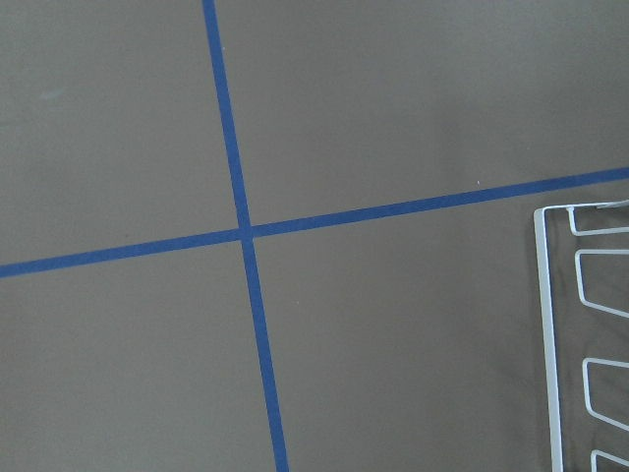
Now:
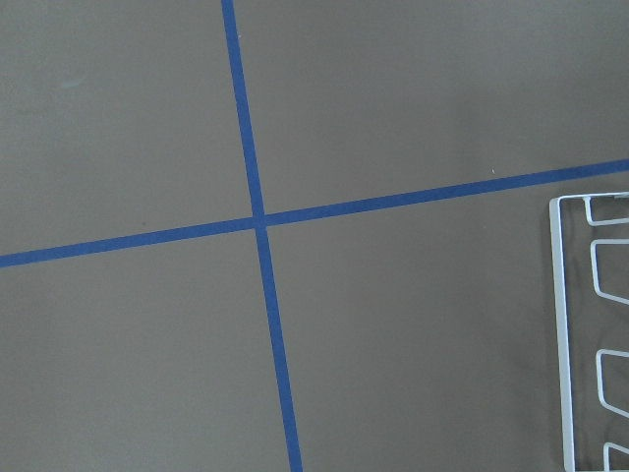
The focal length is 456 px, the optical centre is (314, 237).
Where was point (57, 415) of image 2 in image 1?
[95, 390]
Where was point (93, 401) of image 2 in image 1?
[132, 378]
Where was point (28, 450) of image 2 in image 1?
[66, 424]
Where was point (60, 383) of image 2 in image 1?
[99, 359]
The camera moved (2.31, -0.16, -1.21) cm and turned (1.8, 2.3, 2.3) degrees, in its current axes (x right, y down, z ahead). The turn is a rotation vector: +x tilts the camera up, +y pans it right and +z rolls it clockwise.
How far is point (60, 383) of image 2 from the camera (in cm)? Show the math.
Same point in image 1: (99, 359)
Lens distortion: small
Without the rotation = (99, 359) rotated by (-1.8, -2.3, -2.3) degrees = (80, 386)
Shift in x = 80 − 60 = 20 px
Pixels from centre = 80 − 314 = -234 px
Depth = (focal length × move right − pixels from centre × move ahead) ÷ shift = (456 × 2.31 − (-234) × (-1.21)) ÷ 20 = (1053.36 − 283.14) ÷ 20 = 770.22 ÷ 20 = 38.5 cm
